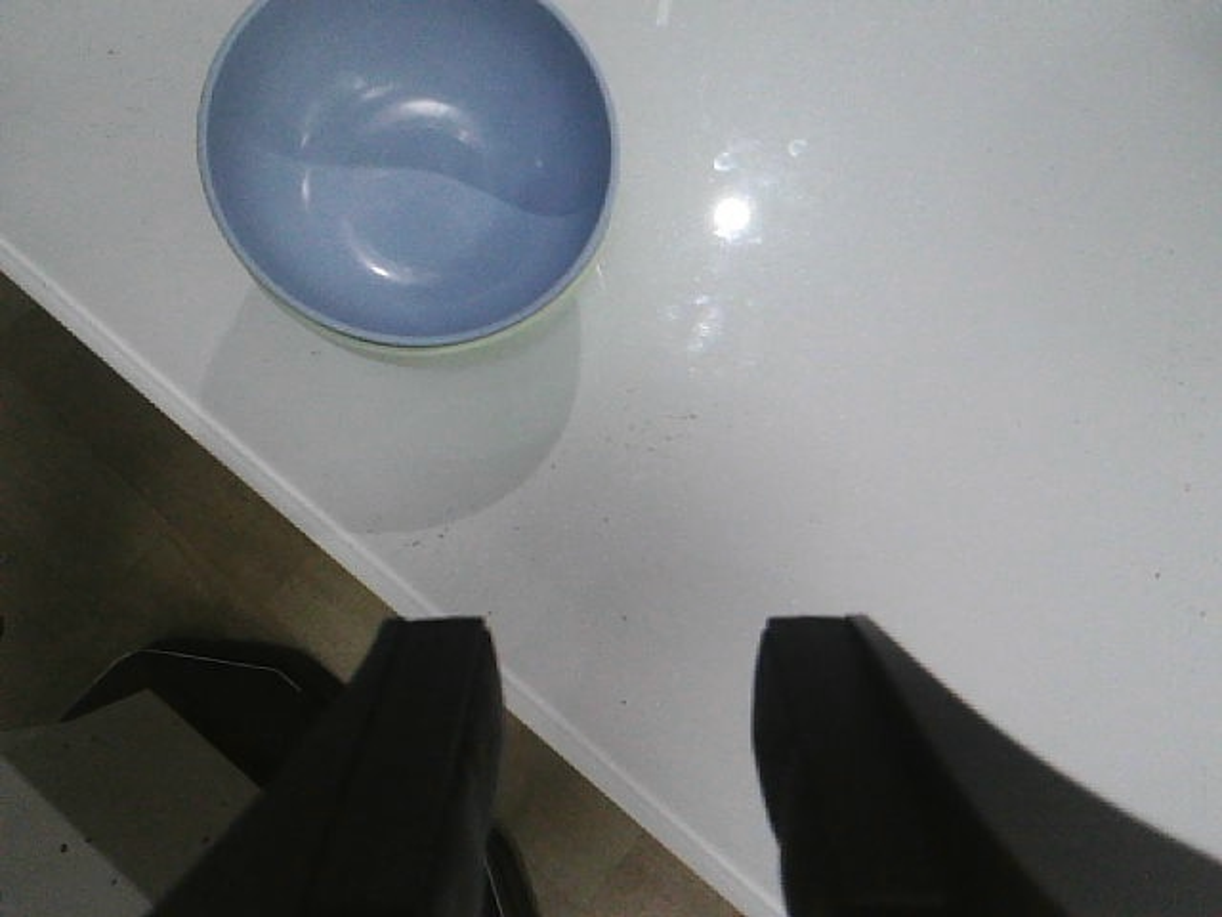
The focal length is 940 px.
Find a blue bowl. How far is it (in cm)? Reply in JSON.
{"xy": [409, 163], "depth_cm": 37.4}
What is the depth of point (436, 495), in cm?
35.4
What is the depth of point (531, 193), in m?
0.37
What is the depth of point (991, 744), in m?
0.08
